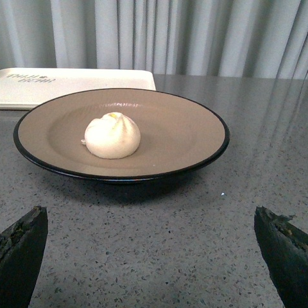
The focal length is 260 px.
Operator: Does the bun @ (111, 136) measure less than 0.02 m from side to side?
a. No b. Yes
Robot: a
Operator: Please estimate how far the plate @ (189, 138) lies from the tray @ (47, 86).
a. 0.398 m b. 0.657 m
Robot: a
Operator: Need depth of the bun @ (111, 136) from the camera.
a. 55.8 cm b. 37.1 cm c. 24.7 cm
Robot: c
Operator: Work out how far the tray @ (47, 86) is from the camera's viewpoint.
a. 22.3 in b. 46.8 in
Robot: a
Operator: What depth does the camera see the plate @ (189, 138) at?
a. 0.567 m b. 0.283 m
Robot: b
